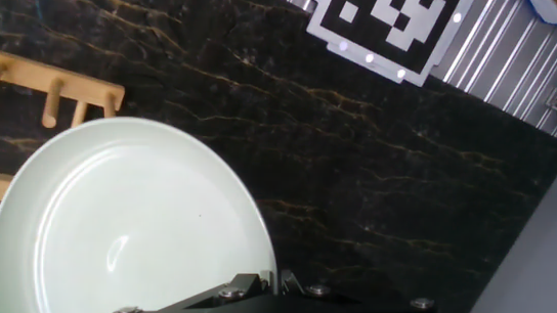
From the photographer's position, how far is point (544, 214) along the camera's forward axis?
2.856 feet

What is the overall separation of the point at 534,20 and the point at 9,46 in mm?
594

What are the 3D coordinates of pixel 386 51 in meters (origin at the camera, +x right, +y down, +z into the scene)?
(0.123, -0.119, 0.525)

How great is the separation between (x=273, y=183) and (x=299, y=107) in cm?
9.7

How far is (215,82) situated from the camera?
47.5cm

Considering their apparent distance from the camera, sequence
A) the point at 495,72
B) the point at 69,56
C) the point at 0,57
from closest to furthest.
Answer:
the point at 0,57 < the point at 69,56 < the point at 495,72

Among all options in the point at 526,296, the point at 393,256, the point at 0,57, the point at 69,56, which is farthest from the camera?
the point at 526,296

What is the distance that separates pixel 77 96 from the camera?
0.42 metres

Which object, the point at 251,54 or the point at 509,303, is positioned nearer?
the point at 251,54

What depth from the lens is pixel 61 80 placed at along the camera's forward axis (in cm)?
40.8

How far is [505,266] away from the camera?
0.91 meters

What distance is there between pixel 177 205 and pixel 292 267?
41.7 cm

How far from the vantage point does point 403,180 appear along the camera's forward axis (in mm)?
625

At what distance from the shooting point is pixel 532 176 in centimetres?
71.4

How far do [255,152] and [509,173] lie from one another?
1.339 feet

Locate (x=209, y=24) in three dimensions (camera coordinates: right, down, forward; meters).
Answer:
(-0.067, -0.128, 0.448)

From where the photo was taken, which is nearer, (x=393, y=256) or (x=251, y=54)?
(x=251, y=54)

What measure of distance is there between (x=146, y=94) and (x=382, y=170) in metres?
0.31

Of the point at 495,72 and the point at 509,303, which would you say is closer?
the point at 495,72

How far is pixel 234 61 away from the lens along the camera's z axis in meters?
0.47

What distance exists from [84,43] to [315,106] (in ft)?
0.81

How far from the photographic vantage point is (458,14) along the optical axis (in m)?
0.54

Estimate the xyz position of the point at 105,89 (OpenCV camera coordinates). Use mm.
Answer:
(-157, -61, 425)
